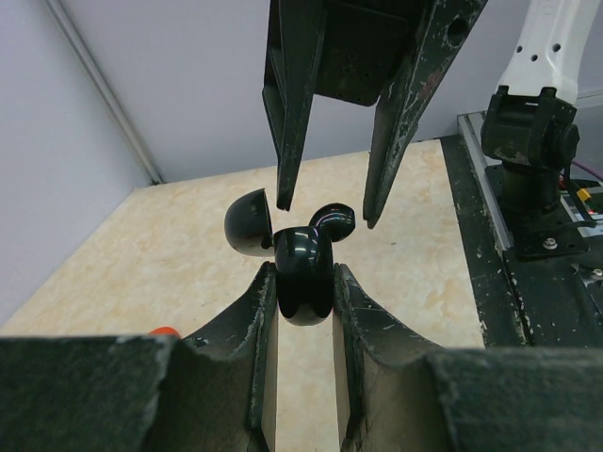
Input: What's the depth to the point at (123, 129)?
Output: 34 in
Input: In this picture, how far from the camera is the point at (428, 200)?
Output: 22 in
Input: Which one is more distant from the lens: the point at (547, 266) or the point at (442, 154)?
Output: the point at (442, 154)
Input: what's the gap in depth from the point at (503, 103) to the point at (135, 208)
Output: 16 in
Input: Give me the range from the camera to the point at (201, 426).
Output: 2 in
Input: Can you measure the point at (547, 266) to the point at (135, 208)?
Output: 30 in
